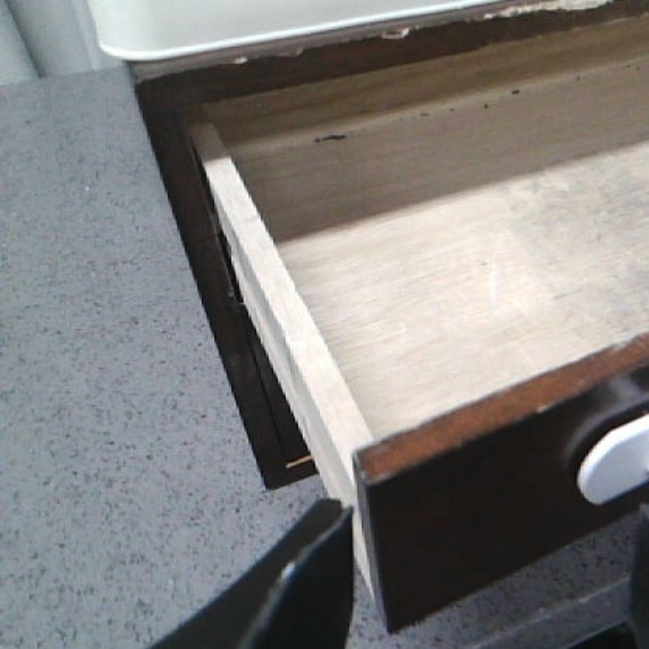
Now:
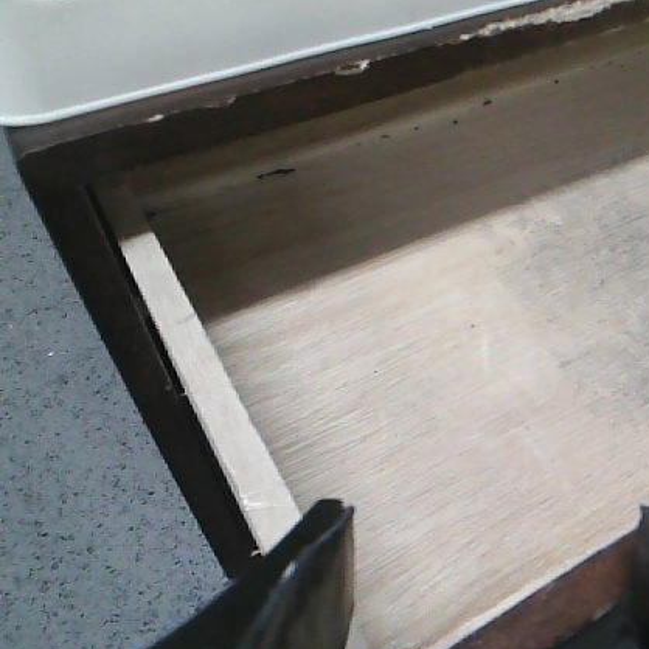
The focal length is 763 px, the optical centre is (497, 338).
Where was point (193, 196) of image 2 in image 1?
[259, 153]
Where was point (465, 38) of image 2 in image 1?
[488, 16]
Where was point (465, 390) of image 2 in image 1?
[472, 312]
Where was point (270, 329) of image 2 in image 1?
[316, 257]
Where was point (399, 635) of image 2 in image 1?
hidden
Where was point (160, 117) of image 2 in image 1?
[244, 60]
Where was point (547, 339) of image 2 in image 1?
[546, 278]
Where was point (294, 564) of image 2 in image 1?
on the gripper
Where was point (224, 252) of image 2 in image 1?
[282, 196]
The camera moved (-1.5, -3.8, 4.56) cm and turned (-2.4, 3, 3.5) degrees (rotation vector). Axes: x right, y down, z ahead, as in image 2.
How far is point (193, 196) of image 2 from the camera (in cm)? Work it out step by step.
Match in image 1: (259, 153)
Lens distortion: small
With the camera's turn undone = (259, 153) rotated by (2.4, -3, -3.5) degrees = (199, 132)
Shift in y = 132 - 196 = -64 px
Pixels from centre = 132 - 338 = -206 px
Depth = (focal length · move down - pixels from centre · move ahead) / shift = (763 · (-3.8) - (-206) · 4.56) / (-64) = (-2899.4 - (-939.36)) / (-64) = -1960.04 / (-64) = 30.6 cm
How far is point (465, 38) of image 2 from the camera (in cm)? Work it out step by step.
Match in image 1: (488, 16)
Lens distortion: small
With the camera's turn undone = (488, 16) rotated by (2.4, -3, -3.5) degrees = (426, -21)
Shift in y = -21 - 38 = -59 px
Pixels from centre = -21 - 338 = -359 px
Depth = (focal length · move down - pixels from centre · move ahead) / shift = (763 · (-3.8) - (-359) · 4.56) / (-59) = (-2899.4 - (-1637.04)) / (-59) = -1262.36 / (-59) = 21.4 cm
